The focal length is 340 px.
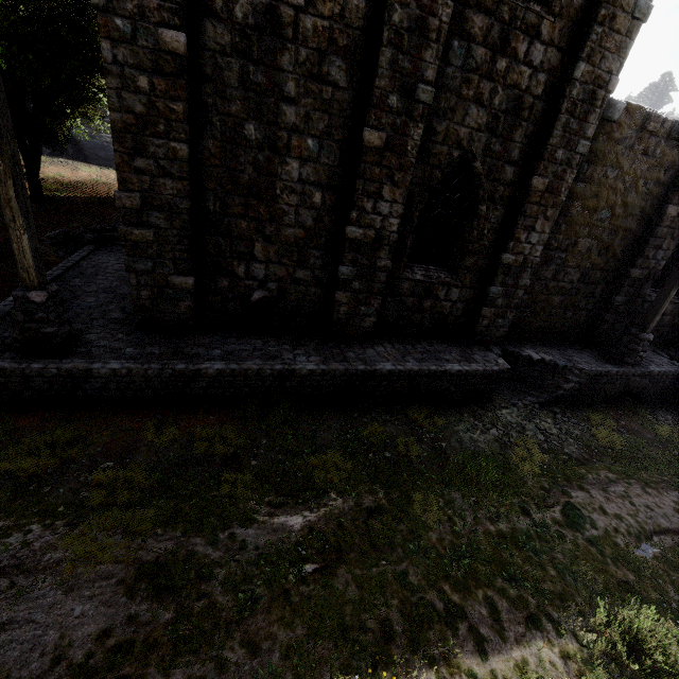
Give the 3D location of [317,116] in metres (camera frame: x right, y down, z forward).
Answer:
(-0.45, -4.65, 7.07)

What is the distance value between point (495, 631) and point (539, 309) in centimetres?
953

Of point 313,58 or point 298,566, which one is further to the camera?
point 313,58

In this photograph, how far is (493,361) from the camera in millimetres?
10086

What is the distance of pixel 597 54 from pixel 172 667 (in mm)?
13162

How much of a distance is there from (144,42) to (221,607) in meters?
8.66

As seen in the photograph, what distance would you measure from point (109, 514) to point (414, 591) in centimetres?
451

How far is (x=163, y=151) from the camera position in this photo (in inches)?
256

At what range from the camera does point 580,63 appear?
7582 mm

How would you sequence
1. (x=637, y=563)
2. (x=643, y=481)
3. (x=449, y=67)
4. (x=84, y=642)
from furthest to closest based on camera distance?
(x=643, y=481), (x=449, y=67), (x=637, y=563), (x=84, y=642)

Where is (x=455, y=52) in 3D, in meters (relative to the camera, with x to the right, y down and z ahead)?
(2.44, -6.03, 7.13)

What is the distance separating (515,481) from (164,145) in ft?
32.3

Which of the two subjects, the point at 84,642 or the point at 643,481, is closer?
the point at 84,642

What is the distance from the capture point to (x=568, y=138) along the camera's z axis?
8391mm

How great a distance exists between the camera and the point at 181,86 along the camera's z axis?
6105 millimetres

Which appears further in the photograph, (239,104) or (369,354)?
(369,354)

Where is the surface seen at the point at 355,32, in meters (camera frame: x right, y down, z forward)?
(0.32, -5.92, 6.55)

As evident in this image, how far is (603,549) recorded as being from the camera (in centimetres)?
626

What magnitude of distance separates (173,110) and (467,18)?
20.2ft

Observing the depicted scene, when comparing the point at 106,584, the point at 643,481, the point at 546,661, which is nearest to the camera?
the point at 106,584

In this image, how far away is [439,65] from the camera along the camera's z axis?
7.16 metres

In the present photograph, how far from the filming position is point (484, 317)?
412 inches

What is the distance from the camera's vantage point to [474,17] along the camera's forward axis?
6930 mm
